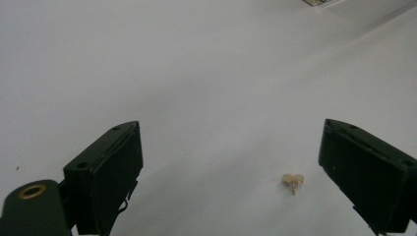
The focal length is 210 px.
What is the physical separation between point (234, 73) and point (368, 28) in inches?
6.63

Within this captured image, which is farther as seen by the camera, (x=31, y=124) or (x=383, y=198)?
(x=31, y=124)

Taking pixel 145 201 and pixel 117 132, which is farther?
pixel 145 201

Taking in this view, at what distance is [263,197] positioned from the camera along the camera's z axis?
0.123 m

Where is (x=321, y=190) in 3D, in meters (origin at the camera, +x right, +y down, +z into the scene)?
(0.067, 0.043, 0.127)

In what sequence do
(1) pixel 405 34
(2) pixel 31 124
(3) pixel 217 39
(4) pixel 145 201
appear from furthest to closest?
(1) pixel 405 34, (3) pixel 217 39, (2) pixel 31 124, (4) pixel 145 201

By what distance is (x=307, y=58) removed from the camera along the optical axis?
0.635 feet

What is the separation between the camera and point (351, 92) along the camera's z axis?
0.173m

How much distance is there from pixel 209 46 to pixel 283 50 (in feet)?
0.228

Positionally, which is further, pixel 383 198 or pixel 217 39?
pixel 217 39

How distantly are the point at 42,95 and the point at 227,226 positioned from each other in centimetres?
15.6

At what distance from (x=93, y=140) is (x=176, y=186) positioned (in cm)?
6.2

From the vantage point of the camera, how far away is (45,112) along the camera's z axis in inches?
5.77

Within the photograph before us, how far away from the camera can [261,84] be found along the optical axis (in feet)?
0.566

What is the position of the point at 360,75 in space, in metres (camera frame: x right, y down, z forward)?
(0.132, -0.038, 0.185)

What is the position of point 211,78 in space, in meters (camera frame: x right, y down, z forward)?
(0.003, -0.032, 0.173)

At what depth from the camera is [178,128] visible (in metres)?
0.145

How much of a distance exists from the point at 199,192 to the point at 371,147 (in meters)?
0.086

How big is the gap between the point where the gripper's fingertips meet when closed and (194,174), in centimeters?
3.5

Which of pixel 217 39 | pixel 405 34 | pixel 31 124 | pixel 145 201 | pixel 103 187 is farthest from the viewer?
pixel 405 34

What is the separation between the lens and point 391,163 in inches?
2.39

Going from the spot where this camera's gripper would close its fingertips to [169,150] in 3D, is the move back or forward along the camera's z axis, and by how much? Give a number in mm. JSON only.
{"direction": "forward", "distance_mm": 22}

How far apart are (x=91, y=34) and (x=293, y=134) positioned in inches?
7.62

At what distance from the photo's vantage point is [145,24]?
0.208 meters

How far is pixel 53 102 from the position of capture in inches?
5.95

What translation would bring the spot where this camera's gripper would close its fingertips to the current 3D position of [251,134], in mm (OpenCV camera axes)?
(20, 3, 32)

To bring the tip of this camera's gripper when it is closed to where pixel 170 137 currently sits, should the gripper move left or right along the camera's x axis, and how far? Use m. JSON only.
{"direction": "left", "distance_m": 0.035}
